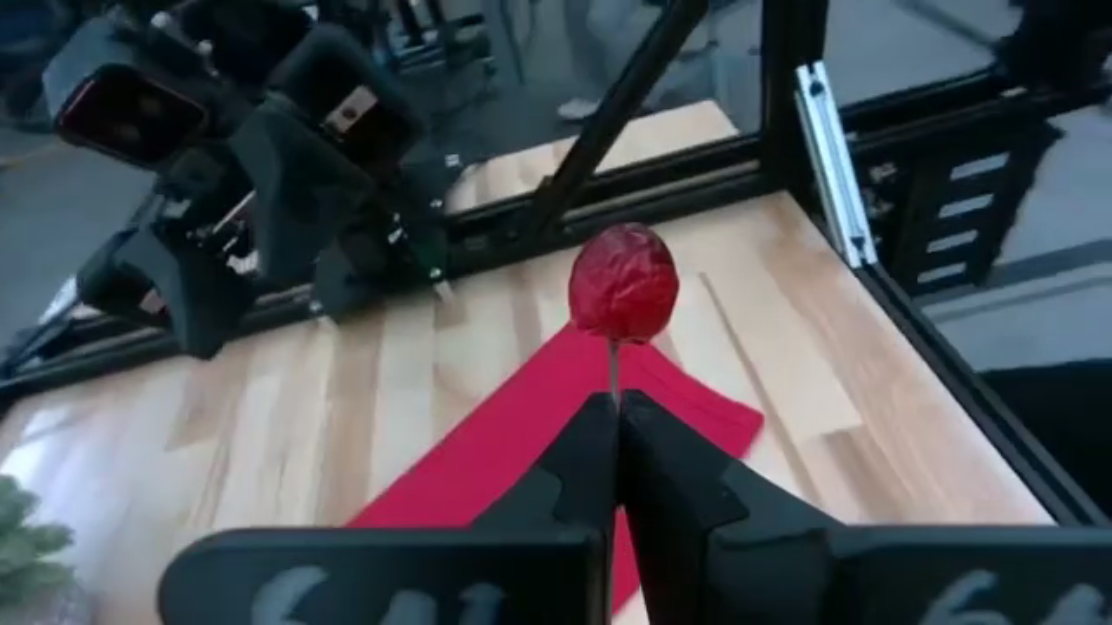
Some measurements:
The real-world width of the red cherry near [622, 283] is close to 2.0 cm.
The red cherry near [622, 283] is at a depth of 10.3 cm.
